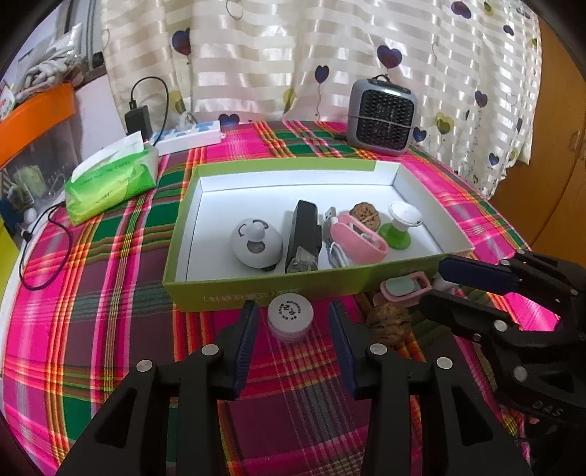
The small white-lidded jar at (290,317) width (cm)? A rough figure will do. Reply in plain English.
The physical width of the small white-lidded jar at (290,317) comes out to 3 cm.
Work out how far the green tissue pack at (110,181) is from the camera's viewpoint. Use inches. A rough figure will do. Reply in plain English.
From where the picture was taken, the green tissue pack at (110,181) is about 8 in away.
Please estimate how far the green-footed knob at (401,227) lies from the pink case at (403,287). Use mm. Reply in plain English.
Measured in 3D, the distance from the green-footed knob at (401,227) to the pink case at (403,287) is 65 mm.
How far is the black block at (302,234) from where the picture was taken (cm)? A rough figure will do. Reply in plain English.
Seen from the camera, the black block at (302,234) lies at a depth of 16 cm.
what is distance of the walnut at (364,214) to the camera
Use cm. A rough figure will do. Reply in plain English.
The depth of the walnut at (364,214) is 18 cm.
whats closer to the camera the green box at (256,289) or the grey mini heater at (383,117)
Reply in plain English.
The green box at (256,289) and the grey mini heater at (383,117) differ in depth, and the closer of them is the green box.
